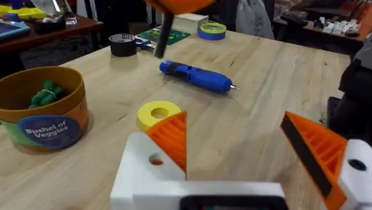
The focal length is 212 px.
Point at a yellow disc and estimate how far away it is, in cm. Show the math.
Pixel: (158, 112)
Edge pixels: (136, 122), (172, 102)
Apparent size = √((172 - 136)² + (122 - 102)²) = 41 px
Actual size ≈ 8.9 cm
Distance = focal length · actual size / apparent size = 212 · 8.9 / 41 = 46.0 cm
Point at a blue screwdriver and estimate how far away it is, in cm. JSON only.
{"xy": [197, 76], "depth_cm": 53.4}
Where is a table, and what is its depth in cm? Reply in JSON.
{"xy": [273, 76], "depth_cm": 62.5}
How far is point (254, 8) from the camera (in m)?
1.29
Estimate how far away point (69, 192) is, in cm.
30.1
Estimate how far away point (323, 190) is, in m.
0.14
